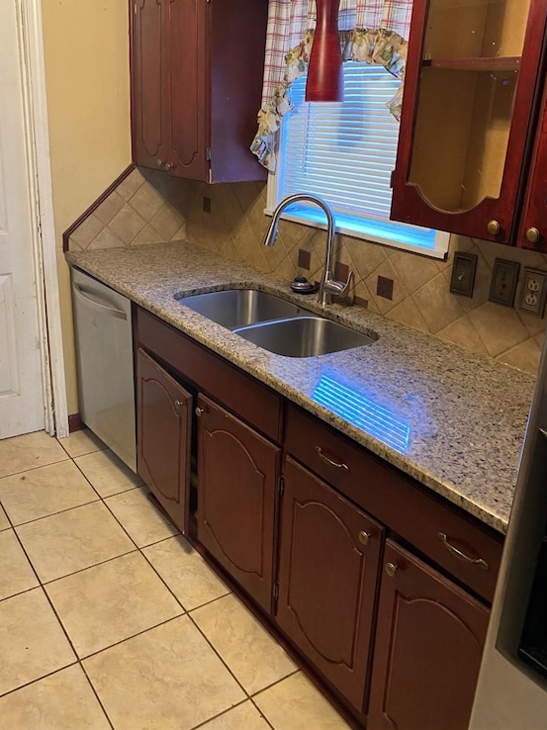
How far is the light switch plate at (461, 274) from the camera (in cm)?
187.9
